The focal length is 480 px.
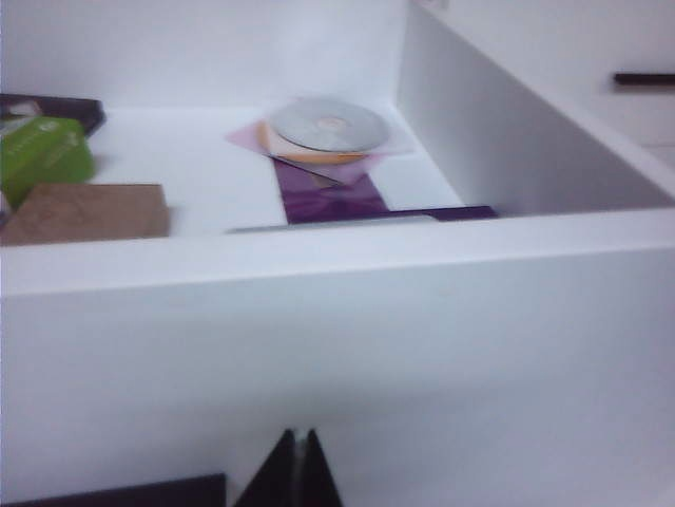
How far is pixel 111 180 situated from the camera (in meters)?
0.39

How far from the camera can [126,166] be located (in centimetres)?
40.8

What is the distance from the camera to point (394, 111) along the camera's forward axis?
0.55 m

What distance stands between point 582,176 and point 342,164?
22.3 centimetres

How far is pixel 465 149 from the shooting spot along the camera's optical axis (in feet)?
1.28

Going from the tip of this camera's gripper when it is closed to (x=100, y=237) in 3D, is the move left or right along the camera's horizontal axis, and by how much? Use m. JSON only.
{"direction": "left", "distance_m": 0.133}

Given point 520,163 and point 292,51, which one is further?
point 292,51

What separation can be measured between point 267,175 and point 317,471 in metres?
0.35

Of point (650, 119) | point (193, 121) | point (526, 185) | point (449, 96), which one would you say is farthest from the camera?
point (650, 119)

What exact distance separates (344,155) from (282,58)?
13.4cm

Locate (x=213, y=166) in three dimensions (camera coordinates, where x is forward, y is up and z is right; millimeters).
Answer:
(418, 77, -116)

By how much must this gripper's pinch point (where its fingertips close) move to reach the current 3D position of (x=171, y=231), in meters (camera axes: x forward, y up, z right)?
(0.246, 0.054, -0.115)

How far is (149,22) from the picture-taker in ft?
1.48

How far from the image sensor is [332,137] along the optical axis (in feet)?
1.53

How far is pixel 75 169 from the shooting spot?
0.36 meters

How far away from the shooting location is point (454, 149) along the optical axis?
1.347 feet

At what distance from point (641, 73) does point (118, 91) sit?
592mm

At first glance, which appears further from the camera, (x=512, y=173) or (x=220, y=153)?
(x=220, y=153)

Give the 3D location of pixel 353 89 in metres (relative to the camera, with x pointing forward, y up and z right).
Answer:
(0.525, 0.181, 0.008)

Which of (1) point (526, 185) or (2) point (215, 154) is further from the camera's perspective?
(2) point (215, 154)

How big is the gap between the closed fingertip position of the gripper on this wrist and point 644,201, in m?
0.20

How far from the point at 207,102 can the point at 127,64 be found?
0.264ft

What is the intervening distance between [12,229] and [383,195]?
25.7cm

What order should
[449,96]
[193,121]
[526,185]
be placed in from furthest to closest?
[193,121] → [449,96] → [526,185]

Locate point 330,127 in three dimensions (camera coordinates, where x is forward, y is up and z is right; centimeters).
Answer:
(48.7, 13.0, -1.6)

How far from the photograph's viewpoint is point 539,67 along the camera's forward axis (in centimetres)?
55.1
